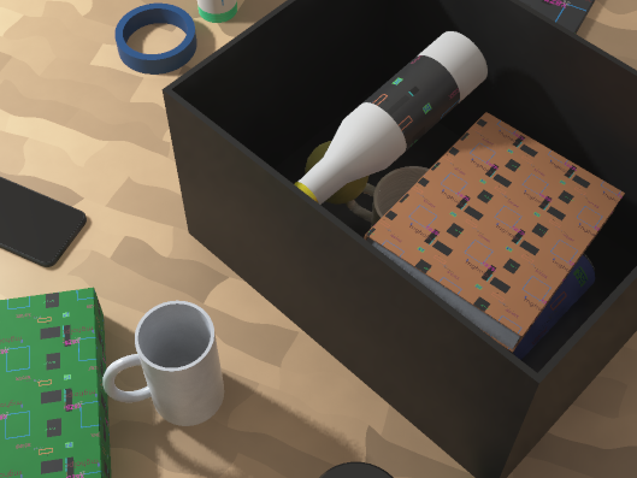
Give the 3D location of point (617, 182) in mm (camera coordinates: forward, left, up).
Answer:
(968, -289, 55)

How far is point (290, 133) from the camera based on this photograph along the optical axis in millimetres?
1062

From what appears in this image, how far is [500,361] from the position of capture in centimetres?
72.3

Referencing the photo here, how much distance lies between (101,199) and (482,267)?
0.440 meters

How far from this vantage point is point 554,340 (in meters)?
0.966

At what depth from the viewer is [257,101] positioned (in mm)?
973

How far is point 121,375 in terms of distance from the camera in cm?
94.6

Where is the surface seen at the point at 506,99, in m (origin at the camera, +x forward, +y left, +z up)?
(1.009, -0.190, 0.141)

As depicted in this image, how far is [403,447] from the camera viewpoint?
907 millimetres

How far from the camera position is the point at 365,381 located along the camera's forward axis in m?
0.937

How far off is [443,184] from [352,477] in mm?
276

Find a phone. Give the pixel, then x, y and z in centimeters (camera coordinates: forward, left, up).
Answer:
(11, 217), at (103.8, 32.2, 2.3)

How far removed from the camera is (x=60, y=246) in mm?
1018
